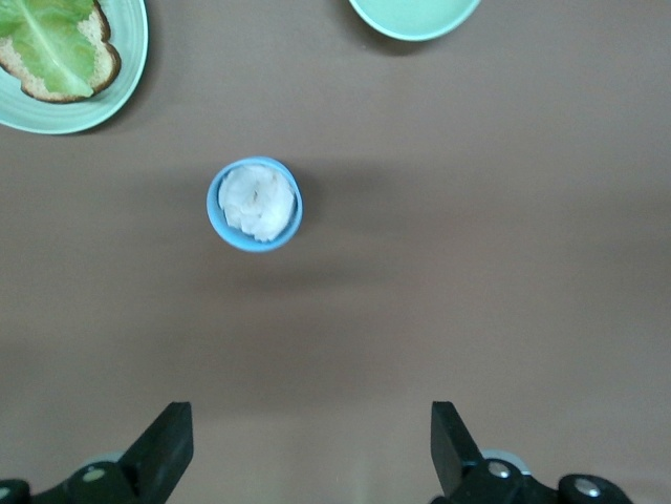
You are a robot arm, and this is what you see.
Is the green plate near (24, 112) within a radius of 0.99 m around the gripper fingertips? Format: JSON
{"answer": true}
